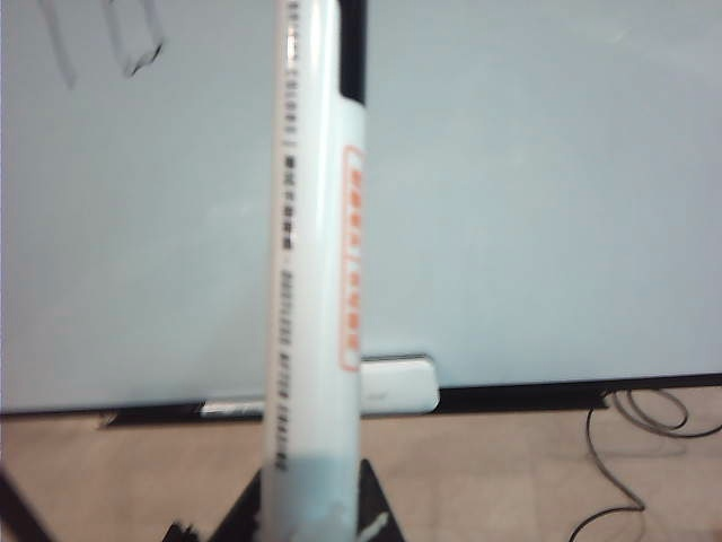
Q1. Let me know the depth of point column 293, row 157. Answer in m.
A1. I'd say 0.079 meters.

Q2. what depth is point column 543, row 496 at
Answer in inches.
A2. Approximately 45.5 inches.

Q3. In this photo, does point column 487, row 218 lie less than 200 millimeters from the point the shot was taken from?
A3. No.

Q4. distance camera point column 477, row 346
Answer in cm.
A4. The camera is 53.3 centimeters from point column 477, row 346.

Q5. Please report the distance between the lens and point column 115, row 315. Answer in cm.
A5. It's about 60.5 centimeters away.

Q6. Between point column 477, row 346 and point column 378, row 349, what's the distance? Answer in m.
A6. My estimate is 0.106 meters.

